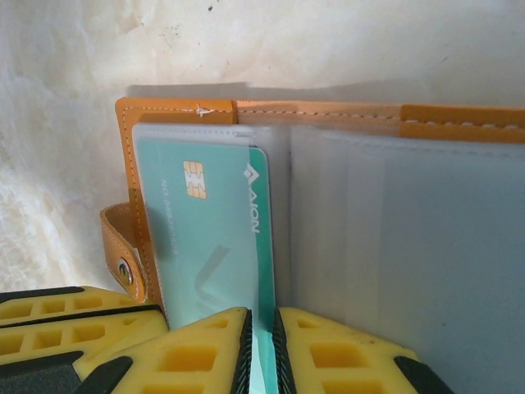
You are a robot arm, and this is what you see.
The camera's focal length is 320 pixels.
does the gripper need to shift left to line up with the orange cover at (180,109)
Yes.
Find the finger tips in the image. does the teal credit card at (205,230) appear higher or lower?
Higher.
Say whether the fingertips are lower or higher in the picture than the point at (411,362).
Higher.
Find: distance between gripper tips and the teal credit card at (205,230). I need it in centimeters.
3.2 cm.
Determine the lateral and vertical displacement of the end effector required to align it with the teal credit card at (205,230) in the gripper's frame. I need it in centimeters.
Left by 1.8 cm, then up by 2.2 cm.
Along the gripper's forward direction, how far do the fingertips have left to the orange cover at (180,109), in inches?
Approximately 1.3 in.
